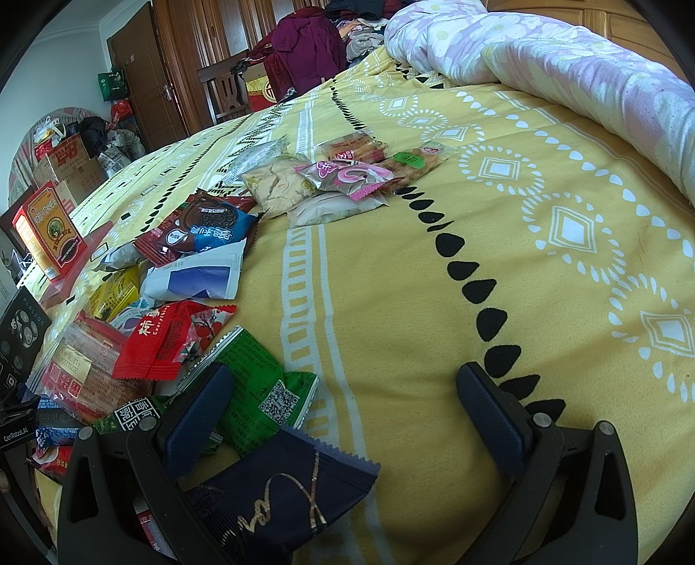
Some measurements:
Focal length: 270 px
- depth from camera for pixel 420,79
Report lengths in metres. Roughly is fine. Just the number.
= 0.54
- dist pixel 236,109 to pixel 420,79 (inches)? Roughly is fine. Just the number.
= 59
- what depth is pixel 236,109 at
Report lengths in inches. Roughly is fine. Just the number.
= 57
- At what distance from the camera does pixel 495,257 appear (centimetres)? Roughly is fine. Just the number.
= 13
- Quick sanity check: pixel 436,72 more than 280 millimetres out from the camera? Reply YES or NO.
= YES
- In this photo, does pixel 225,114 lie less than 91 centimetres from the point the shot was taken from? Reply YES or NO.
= NO
